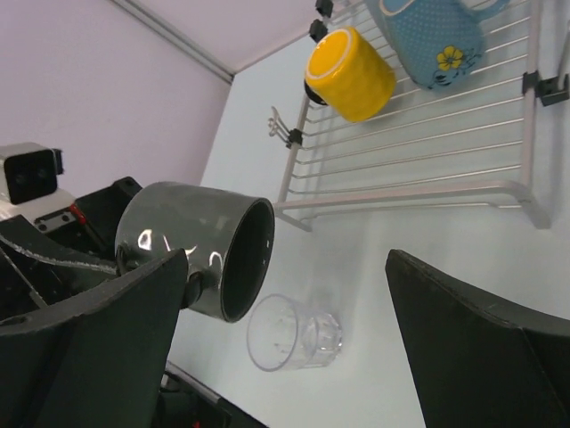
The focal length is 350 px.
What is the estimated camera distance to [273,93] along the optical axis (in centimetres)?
73.6

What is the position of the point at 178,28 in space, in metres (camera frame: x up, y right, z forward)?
(0.457, -0.271, 0.845)

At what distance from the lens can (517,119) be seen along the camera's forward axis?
35.5 centimetres

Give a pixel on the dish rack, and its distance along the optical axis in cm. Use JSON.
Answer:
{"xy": [419, 192], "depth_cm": 30.7}

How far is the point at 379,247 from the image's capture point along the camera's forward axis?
16.86 inches

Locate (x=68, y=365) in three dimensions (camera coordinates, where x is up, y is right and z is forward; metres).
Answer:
(-0.030, -0.045, 0.070)

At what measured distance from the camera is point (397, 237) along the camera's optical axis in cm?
41.4

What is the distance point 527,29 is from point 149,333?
0.475 metres

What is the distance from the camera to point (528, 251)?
31.3cm

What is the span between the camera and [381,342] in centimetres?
38.5

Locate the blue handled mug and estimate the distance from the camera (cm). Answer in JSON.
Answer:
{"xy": [432, 41], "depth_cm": 33.7}

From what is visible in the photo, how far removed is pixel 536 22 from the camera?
31.1cm

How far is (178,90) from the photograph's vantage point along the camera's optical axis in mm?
885

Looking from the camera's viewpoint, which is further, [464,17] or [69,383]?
[464,17]

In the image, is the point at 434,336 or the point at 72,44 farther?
the point at 72,44

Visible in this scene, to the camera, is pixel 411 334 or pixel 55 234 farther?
pixel 55 234

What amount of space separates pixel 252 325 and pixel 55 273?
0.224 meters

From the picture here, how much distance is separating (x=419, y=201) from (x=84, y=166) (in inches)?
26.79

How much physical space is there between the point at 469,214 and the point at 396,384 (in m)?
0.193
